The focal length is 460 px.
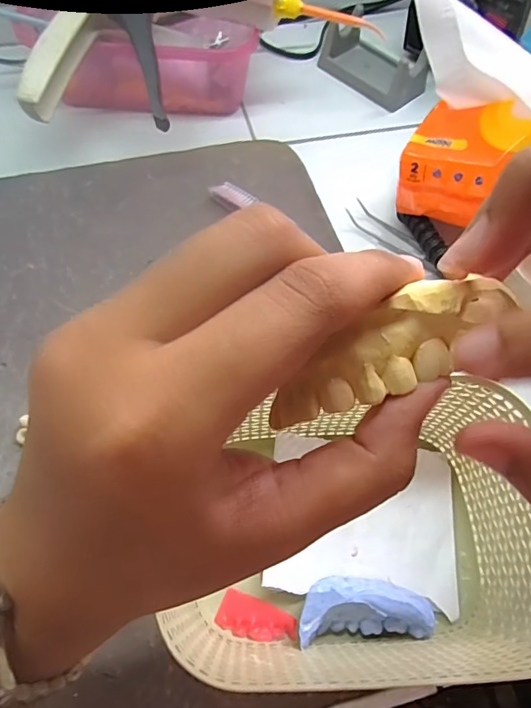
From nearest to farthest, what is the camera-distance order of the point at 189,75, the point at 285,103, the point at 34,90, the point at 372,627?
1. the point at 372,627
2. the point at 34,90
3. the point at 189,75
4. the point at 285,103

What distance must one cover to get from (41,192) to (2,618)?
335 mm

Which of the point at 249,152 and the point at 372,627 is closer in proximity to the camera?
the point at 372,627

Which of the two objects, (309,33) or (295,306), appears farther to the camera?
(309,33)

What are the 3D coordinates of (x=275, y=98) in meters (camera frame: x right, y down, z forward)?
(0.009, -0.241, 0.434)

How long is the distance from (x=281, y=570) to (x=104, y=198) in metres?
0.298

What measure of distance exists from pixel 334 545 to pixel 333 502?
0.160m

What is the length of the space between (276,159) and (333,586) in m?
0.322

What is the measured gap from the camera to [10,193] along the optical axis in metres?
0.360

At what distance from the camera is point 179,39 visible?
0.385 metres

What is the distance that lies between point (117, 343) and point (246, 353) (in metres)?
0.023

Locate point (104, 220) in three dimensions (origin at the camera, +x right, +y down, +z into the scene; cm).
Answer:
(-12.4, -10.3, 35.5)

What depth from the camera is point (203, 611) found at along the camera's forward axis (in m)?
0.231

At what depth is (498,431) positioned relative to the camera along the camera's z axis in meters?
0.111

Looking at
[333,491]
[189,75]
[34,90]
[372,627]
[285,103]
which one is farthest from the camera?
[285,103]

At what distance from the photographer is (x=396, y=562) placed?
0.812 feet

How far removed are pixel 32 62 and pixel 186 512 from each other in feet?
1.190

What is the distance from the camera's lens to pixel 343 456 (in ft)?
0.352

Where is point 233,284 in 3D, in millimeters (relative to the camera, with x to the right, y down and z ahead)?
(-6, -13, 89)

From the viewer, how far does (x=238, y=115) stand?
421 mm

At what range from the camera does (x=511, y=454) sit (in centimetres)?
10.9

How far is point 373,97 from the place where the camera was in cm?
42.3

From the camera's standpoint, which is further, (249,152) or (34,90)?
(249,152)
